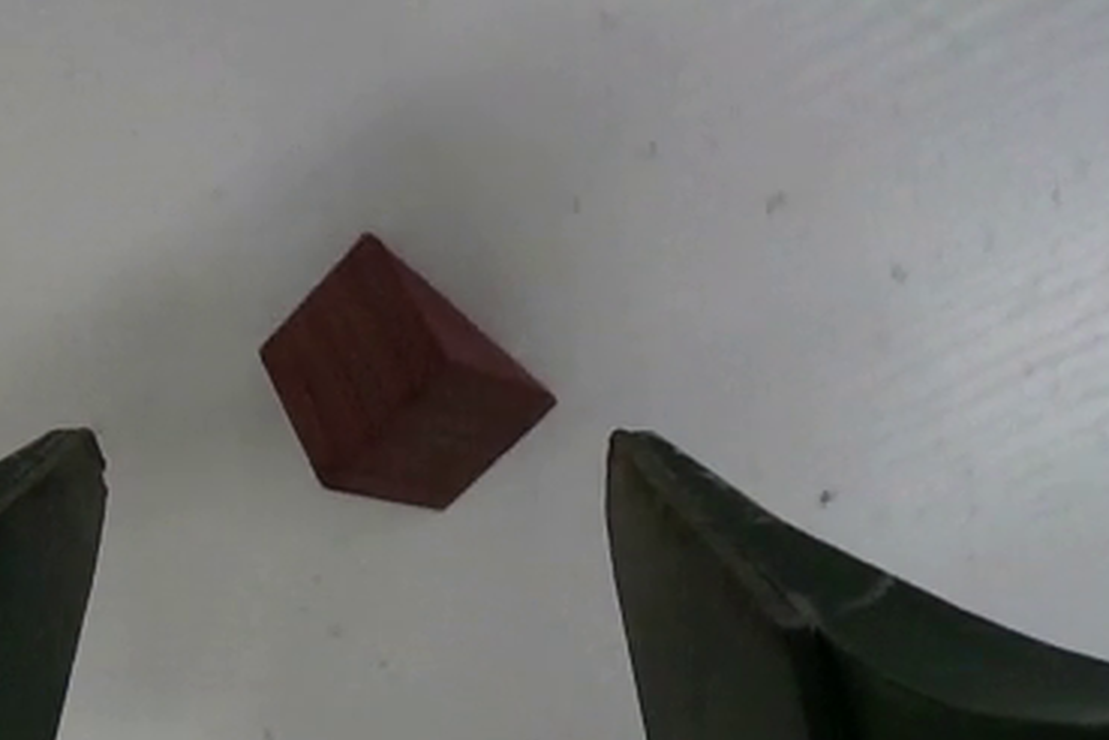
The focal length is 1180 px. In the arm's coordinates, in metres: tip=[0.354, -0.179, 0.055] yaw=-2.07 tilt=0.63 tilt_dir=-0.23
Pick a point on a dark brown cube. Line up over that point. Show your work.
Dark brown cube: at (404, 401)
Spot straight below the gripper: (383, 387)
Gap right in the picture ≈ 0.002 m
Gap up in the picture ≈ -0.002 m
Picture right, in the arm's axes = (cos(yaw), sin(yaw)) = (cos(-2.07), sin(-2.07)) = (-0.479, -0.878)
Picture up, in the arm's axes = (-sin(yaw), cos(yaw)) = (0.878, -0.479)
Move = gap right × picture right + gap up × picture up = 0.002 × (-0.479, -0.878) + (-0.002) × (0.878, -0.479) = (-0.003, -0.001) m
Goal = tip + move = (0.354, -0.179) + (-0.003, -0.001) = (0.351, -0.180) m
Distance to move = √((-0.003)² + (-0.001)²) = 0.003 m
Already lined up (within 0.02 m)? 0.003 < 0.02, so yes
